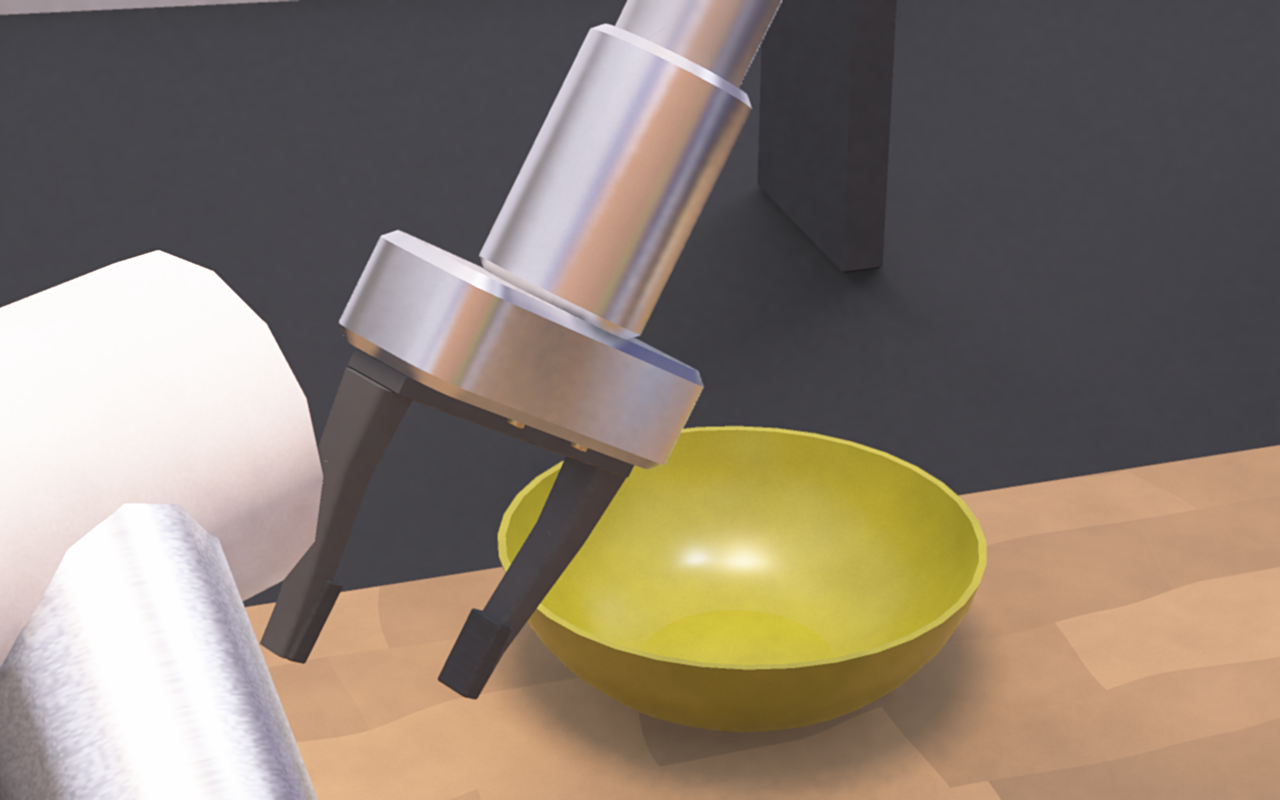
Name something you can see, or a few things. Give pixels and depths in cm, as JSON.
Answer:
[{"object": "bowl", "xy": [758, 579], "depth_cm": 112.8}]

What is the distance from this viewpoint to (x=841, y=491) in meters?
1.13

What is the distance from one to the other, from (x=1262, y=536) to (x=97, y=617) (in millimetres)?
805

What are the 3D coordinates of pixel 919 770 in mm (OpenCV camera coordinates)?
(105, 139, 1021)

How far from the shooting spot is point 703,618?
1.11m

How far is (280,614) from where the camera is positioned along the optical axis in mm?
751

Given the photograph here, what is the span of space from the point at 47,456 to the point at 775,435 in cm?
68.5

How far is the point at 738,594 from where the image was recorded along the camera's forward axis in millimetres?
1124

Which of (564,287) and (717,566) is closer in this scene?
(564,287)

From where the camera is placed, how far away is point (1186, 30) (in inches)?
164.74

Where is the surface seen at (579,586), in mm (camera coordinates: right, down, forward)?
(-25, 76, 1100)

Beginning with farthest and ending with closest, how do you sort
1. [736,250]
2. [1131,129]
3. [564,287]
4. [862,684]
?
[1131,129]
[736,250]
[862,684]
[564,287]

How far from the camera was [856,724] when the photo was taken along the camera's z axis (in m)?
1.05

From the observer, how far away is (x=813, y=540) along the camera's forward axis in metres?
1.13

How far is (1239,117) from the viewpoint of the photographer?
384.8 centimetres

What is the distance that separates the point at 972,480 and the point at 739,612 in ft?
5.86

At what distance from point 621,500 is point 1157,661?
0.23 m

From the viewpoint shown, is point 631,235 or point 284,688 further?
point 284,688
